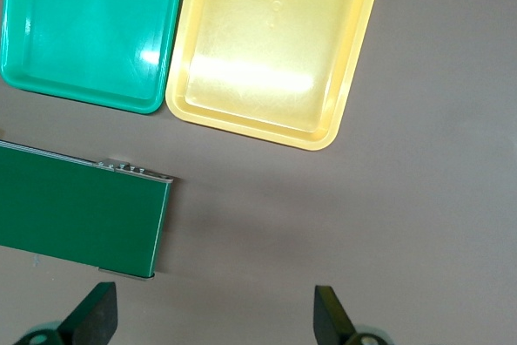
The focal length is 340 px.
Lining the jaws up with the tray at column 270, row 31 requires a translation of 5.9 cm to the right and 22.9 cm up.
The fingertips would come level with the tray at column 270, row 31 after a forward move of 37.5 cm.
